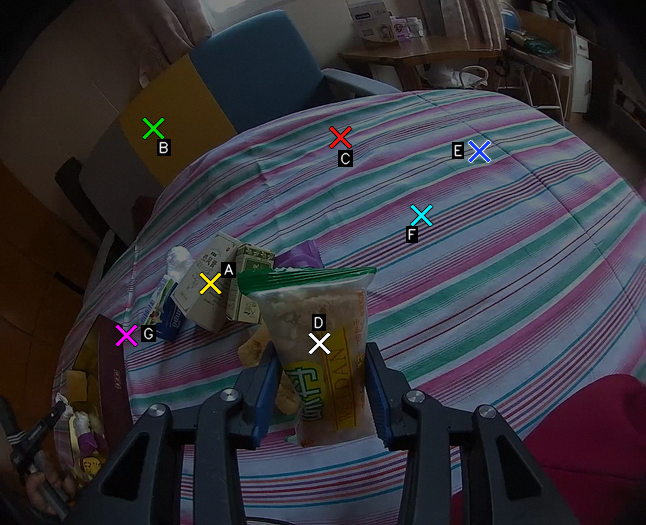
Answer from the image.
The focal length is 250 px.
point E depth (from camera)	248 millimetres
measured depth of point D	102 millimetres
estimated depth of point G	340 millimetres
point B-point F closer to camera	point F
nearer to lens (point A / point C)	point A
